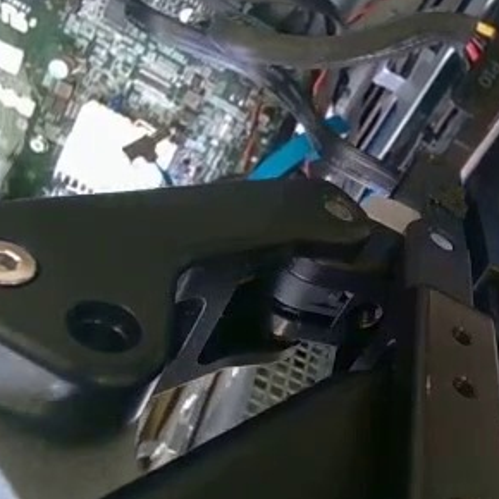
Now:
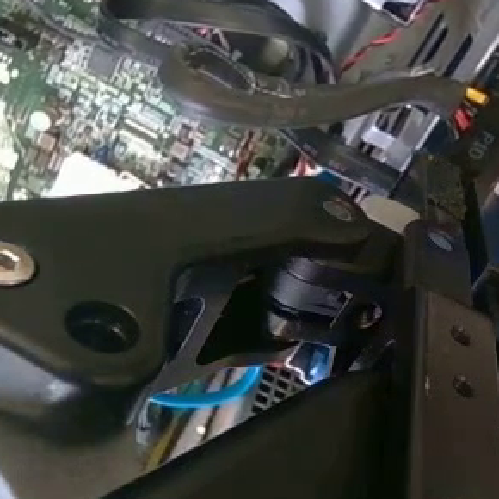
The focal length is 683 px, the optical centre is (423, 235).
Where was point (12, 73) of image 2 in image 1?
[31, 22]
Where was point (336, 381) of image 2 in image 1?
on the gripper
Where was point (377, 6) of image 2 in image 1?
out of view
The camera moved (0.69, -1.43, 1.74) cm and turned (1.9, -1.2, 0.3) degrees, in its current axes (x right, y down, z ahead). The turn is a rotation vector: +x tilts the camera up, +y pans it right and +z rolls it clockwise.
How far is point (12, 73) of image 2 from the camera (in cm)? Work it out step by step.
Same point in image 1: (31, 22)
Lens distortion: too large to triangulate
Estimated depth ≈ 28.1 cm
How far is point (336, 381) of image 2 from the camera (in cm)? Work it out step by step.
Same point in image 1: it moves with the camera, so can't triangulate
Estimated depth ≈ 8.7 cm
